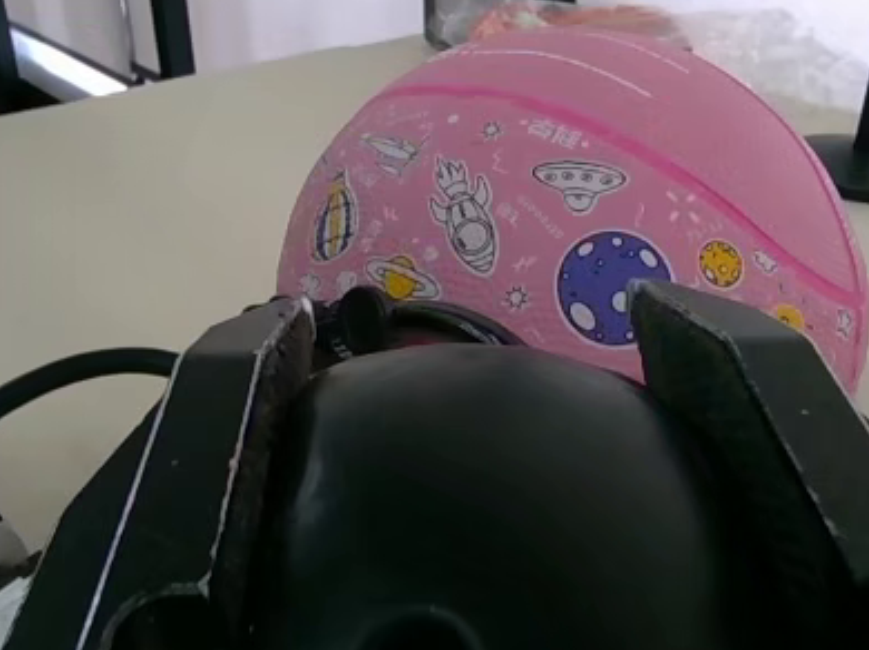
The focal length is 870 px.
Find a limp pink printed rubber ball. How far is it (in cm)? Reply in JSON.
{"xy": [535, 172], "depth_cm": 21.1}
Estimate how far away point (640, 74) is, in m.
0.23
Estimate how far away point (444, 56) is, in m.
0.26
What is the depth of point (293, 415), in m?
0.08
